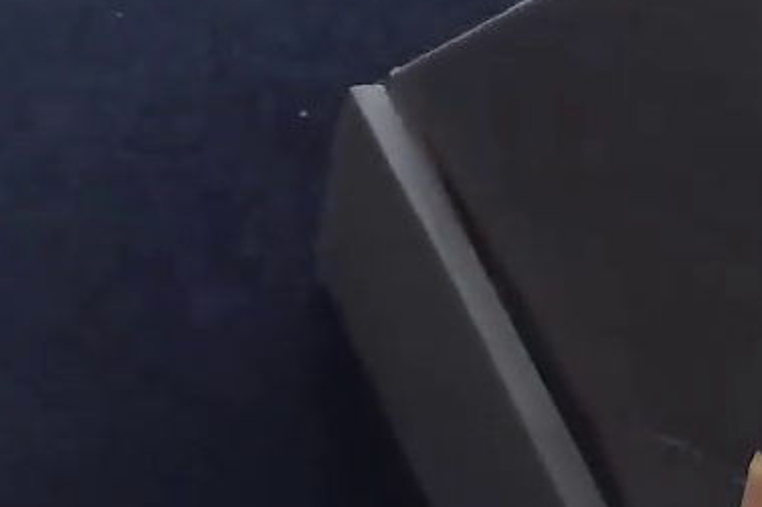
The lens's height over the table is 25 centimeters.
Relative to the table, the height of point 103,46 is 0 centimeters.
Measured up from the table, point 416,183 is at 8 centimeters.
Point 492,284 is 8 centimeters above the table.
